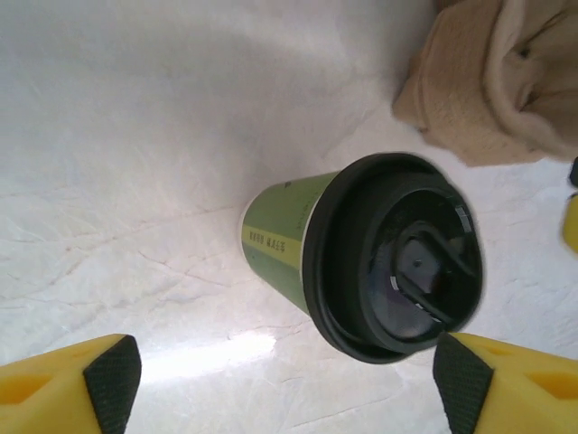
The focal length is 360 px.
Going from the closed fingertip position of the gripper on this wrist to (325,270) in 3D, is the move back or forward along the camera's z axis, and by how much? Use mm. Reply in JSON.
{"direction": "forward", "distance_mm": 39}

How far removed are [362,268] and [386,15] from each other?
24.1 centimetres

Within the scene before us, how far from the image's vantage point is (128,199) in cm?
19.6

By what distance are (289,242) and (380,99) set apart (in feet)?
0.593

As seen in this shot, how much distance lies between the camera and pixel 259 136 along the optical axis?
0.760 feet

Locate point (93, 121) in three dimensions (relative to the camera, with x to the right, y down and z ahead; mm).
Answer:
(-100, -51, 184)

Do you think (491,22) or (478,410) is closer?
(478,410)

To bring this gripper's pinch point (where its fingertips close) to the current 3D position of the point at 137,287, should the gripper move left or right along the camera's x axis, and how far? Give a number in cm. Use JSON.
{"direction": "left", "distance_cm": 8.4}

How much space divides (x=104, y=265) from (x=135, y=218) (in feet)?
0.098

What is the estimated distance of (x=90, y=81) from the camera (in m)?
0.182

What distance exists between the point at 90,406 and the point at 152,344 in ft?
0.481

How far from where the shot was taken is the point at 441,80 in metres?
0.222

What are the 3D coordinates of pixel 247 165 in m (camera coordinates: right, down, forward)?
(-0.024, -0.034, 0.229)

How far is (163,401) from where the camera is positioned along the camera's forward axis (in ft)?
0.701

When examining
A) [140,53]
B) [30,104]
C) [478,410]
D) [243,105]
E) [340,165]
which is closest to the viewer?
[478,410]

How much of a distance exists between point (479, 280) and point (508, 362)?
8.6cm

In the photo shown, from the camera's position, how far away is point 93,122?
0.184 meters

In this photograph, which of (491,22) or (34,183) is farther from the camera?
(491,22)

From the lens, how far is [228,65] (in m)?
0.217

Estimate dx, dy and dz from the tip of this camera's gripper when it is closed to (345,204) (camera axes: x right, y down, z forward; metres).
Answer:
(0.022, -0.040, 0.041)

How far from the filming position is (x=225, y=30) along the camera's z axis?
21.5 cm

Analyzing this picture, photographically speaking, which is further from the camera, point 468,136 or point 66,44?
point 468,136

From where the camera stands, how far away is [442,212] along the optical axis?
0.141 meters

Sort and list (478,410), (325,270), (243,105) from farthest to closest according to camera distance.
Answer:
1. (243,105)
2. (325,270)
3. (478,410)

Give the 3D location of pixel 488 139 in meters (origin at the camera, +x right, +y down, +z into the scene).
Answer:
(0.130, -0.050, 0.224)

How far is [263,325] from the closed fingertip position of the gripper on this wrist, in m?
0.156

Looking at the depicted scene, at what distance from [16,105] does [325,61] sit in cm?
18.8
